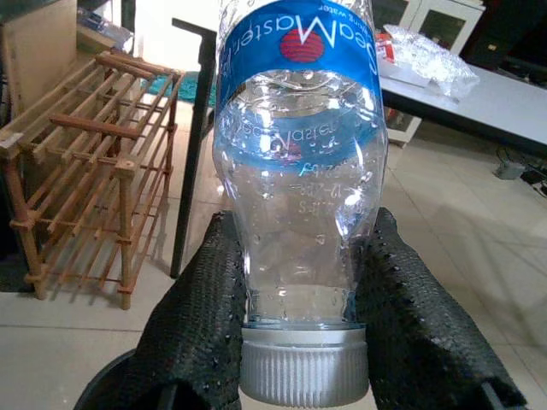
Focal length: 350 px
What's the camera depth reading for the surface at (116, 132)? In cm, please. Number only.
68.3
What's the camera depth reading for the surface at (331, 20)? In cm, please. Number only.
8.8
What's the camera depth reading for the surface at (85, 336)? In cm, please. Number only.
80.2
